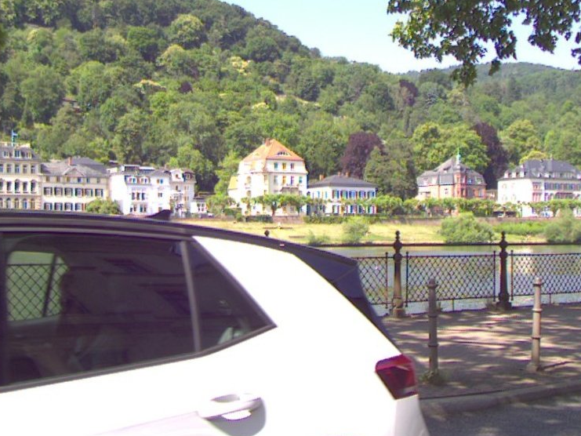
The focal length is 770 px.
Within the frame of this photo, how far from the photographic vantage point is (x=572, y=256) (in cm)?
1519

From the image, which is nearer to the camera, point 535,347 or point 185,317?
point 185,317

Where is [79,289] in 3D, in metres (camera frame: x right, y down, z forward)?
(-0.63, 0.20, 2.23)

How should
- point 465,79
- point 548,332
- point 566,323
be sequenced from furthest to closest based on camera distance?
1. point 465,79
2. point 566,323
3. point 548,332

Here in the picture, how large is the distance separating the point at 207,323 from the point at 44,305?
1142 mm

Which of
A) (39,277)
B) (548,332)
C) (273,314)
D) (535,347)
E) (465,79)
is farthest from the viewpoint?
(465,79)

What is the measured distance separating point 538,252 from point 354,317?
12.5 metres

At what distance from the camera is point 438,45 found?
16.1 metres

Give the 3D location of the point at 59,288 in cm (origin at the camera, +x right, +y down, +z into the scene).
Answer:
(-74, 22, 238)

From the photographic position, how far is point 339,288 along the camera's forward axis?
282 cm

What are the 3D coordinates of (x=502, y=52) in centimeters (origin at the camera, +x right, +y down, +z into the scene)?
(443, -338, 1697)

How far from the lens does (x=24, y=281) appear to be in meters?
2.30

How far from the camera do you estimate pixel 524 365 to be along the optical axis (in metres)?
7.85

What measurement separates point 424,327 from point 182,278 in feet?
3.72

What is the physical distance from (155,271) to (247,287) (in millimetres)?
542

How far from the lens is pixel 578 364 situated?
8070 millimetres

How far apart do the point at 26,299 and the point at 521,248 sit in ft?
42.4

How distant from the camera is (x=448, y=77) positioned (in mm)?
16491

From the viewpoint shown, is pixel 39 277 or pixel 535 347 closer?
pixel 39 277

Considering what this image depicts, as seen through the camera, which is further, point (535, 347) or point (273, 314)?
point (535, 347)

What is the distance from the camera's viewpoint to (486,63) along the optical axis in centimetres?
1660

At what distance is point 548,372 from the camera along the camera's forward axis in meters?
7.57

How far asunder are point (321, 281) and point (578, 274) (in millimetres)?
13562
